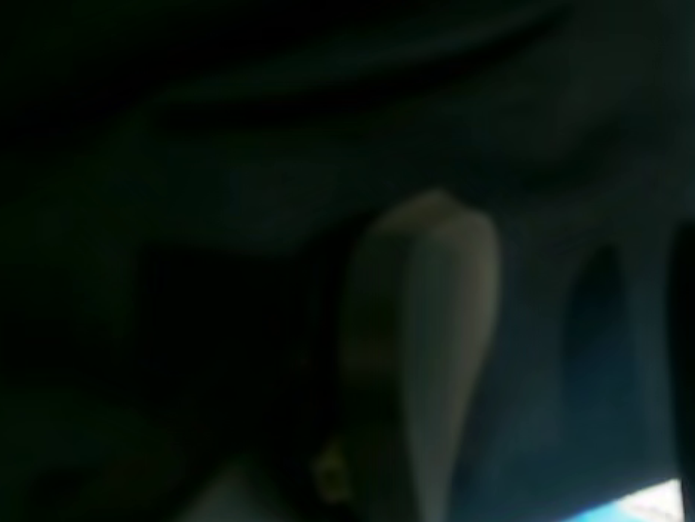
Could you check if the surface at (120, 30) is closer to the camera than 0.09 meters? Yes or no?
No.

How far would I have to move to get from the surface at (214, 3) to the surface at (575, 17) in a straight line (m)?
0.078 meters.

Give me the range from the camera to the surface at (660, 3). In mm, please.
178 millimeters.

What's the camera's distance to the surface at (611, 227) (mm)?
184 millimeters.

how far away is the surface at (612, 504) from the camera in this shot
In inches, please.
8.4 inches.

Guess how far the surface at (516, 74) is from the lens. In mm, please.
183 millimeters.

